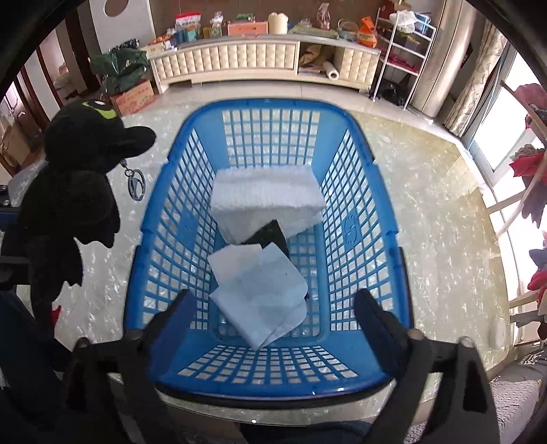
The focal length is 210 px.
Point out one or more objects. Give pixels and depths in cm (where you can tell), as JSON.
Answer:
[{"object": "black cloth", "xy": [270, 236], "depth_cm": 22.6}, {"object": "metal key clip", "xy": [136, 186]}, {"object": "light blue cloth", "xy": [263, 290], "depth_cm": 19.1}, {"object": "folded white towel", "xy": [267, 198], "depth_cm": 21.6}, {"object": "long low cabinet", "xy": [239, 58], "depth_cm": 107.9}, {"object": "blue basket", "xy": [362, 191], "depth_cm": 16.6}]

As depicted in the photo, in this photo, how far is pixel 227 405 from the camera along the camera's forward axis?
0.257 feet

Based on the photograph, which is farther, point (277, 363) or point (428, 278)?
point (428, 278)

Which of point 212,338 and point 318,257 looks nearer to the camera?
point 212,338

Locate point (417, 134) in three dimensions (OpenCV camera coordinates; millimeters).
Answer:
(357, -247, 394)

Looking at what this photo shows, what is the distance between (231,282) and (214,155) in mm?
149

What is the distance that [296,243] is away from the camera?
0.258 meters

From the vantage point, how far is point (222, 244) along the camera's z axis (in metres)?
0.253

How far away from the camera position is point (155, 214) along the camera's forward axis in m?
0.133

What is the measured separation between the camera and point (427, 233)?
0.272 m

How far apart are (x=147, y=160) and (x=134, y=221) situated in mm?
137

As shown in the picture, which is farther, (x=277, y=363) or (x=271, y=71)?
(x=271, y=71)

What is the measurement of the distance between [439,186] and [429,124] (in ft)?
4.963

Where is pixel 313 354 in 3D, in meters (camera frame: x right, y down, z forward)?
(0.035, 0.111, 0.167)

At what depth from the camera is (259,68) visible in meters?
1.162

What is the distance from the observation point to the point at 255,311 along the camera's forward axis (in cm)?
18.3

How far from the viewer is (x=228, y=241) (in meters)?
0.246

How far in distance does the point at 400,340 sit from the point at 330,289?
159 millimetres
